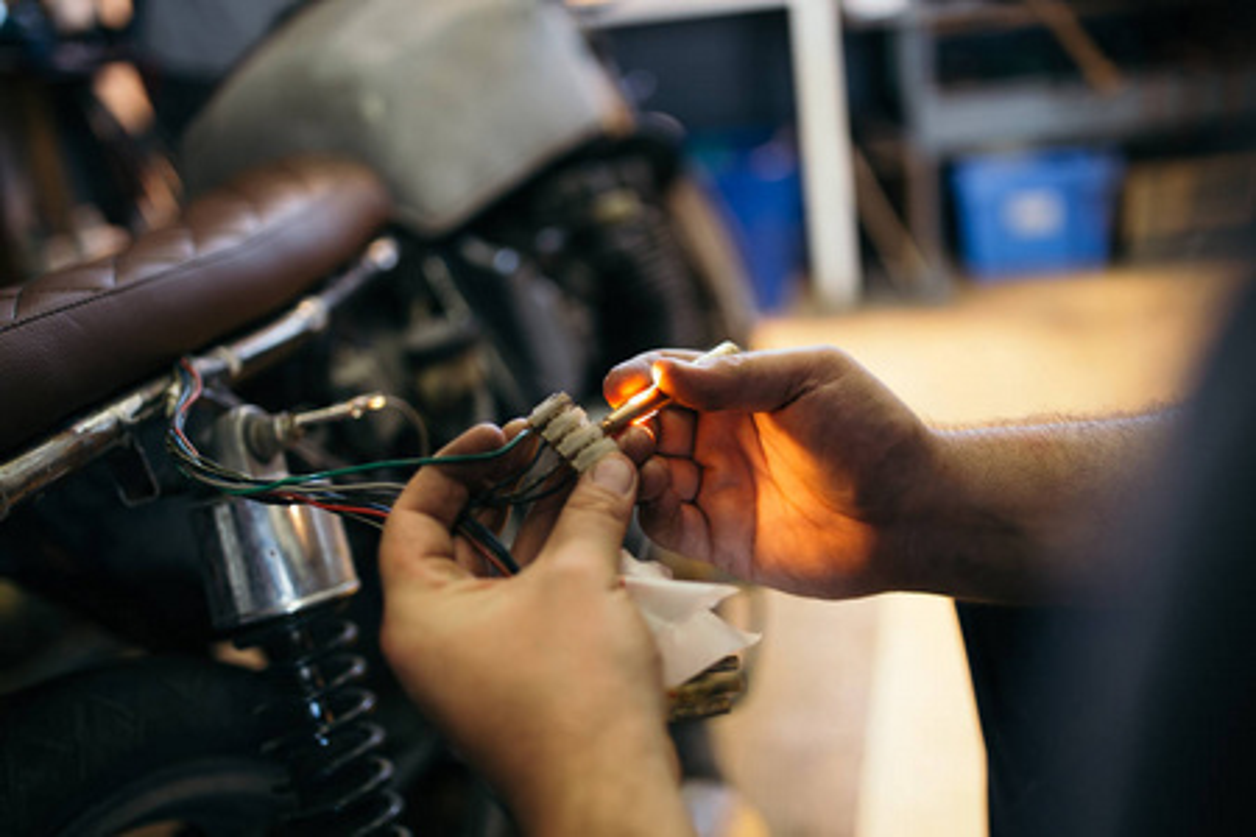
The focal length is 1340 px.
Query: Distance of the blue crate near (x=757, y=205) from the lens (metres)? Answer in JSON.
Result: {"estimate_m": 2.484}
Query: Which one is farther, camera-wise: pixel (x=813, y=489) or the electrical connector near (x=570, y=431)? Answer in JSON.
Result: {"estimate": "pixel (x=813, y=489)"}
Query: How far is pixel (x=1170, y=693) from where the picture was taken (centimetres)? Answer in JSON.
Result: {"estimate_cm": 44.7}
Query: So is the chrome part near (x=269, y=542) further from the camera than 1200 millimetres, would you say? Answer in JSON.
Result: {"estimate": false}
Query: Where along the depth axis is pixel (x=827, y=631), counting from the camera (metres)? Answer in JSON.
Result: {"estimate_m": 1.133}
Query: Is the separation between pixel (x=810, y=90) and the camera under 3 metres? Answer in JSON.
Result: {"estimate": true}
